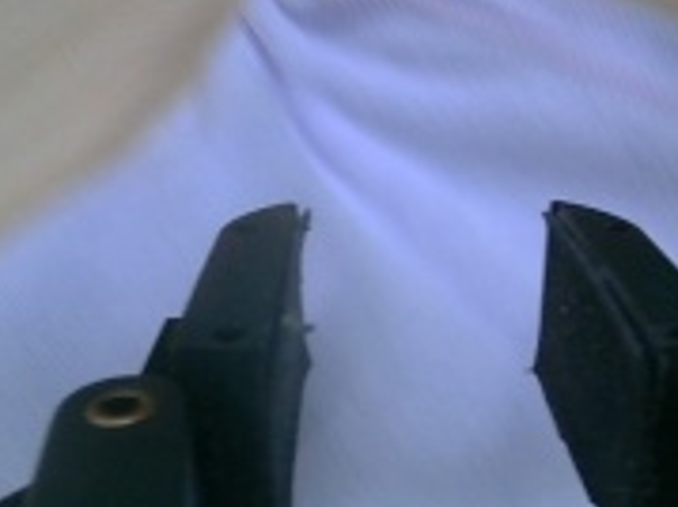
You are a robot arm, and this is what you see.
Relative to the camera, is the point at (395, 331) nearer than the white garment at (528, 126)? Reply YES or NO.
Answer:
YES
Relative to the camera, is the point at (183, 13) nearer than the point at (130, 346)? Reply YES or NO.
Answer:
NO
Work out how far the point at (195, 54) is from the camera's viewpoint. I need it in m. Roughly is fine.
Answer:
approx. 0.27m
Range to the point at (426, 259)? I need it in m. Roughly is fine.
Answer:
approx. 0.25m
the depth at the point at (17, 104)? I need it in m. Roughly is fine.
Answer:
approx. 0.24m
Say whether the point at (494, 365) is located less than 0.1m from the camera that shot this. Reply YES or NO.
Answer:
NO
